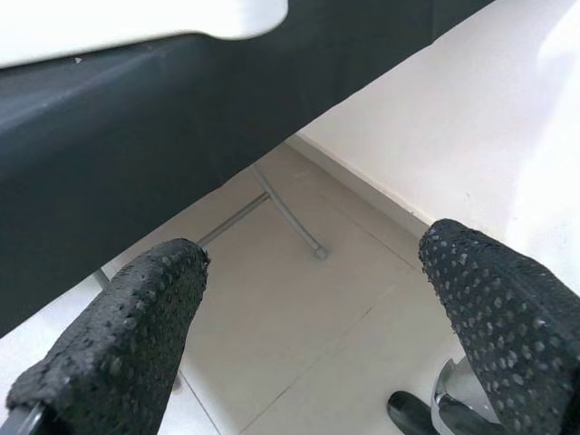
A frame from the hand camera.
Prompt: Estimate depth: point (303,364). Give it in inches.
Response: 31.9 in.

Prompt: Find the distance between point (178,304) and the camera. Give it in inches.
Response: 3.2 in.

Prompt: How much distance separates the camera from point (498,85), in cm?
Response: 55.7 cm.

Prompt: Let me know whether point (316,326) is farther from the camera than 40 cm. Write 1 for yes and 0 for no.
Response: 1

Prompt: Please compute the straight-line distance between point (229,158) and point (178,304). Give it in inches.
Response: 9.0 in.

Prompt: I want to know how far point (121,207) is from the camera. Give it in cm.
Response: 26.3 cm.

